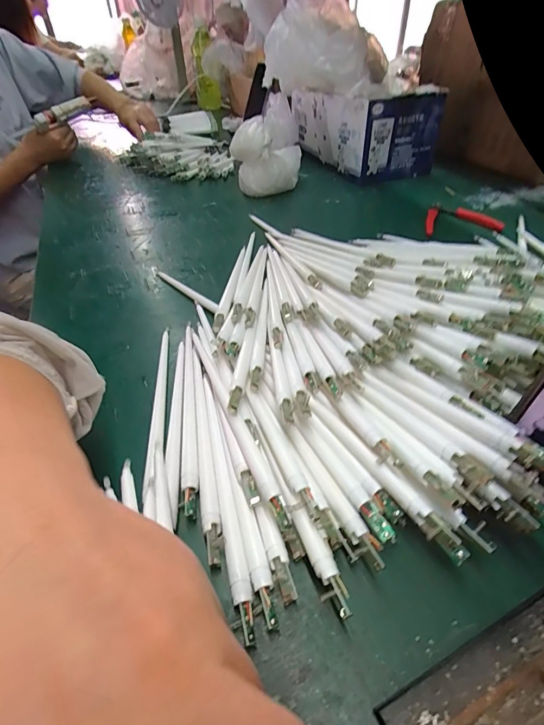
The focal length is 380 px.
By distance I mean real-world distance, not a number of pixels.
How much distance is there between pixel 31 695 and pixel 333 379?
22.8 cm

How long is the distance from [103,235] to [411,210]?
21.35 inches

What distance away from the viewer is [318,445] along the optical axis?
263mm

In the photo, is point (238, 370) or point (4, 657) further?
point (238, 370)

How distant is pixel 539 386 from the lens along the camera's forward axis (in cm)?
22.8

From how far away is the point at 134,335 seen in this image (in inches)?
15.04

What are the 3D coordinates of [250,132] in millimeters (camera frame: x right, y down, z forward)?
(-35, -371, 615)

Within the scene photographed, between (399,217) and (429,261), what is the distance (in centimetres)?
39.5

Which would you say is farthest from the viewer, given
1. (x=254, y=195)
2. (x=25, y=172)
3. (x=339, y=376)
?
(x=25, y=172)

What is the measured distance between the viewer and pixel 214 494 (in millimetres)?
246

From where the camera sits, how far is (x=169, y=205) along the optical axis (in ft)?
2.11

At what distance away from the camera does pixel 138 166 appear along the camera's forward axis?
0.80 meters

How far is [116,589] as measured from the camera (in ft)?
0.33

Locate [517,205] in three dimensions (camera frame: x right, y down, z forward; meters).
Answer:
(0.396, -0.253, 0.615)

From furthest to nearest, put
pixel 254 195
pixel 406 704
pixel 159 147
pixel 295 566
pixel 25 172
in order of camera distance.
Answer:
pixel 25 172
pixel 159 147
pixel 254 195
pixel 295 566
pixel 406 704

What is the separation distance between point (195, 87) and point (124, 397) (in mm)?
1379

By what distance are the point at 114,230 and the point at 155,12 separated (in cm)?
127.1

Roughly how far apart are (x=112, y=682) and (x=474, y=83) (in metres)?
0.99

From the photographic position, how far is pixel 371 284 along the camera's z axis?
0.35 meters

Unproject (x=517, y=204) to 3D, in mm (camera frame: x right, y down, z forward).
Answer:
(400, -259, 624)

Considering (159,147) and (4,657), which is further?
(159,147)

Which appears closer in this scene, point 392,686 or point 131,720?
point 131,720

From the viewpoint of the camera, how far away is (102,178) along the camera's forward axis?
76.3 centimetres
